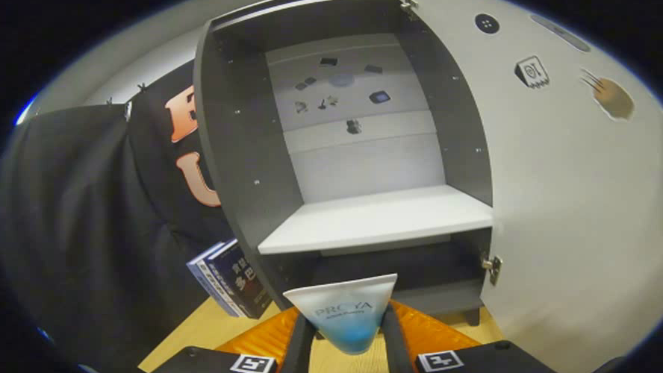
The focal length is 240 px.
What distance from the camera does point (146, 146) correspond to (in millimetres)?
921

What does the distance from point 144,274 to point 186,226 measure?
0.353 m

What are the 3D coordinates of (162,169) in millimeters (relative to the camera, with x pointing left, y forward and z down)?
(772, 928, -122)

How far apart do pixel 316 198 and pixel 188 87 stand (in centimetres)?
85.0

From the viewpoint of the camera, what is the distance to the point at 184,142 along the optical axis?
2.928ft

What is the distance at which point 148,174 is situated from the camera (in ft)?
3.024

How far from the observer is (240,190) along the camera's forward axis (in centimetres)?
38.1

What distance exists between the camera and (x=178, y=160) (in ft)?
2.957

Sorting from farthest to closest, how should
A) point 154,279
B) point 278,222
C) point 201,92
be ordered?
point 154,279, point 278,222, point 201,92

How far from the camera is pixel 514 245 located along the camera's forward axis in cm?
24.4

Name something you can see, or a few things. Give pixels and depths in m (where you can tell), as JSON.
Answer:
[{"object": "white shelf", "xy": [378, 220]}, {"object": "dark grey cabinet", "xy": [236, 145], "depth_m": 0.396}]

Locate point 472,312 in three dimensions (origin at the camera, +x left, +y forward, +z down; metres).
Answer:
(-0.270, 0.346, 0.266)

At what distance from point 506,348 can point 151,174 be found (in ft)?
4.173

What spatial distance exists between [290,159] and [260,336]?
0.601 m

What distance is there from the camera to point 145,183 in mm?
923

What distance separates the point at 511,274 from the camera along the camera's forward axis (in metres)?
0.251

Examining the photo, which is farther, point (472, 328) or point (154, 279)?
point (154, 279)

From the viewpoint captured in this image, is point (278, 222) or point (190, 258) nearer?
point (278, 222)
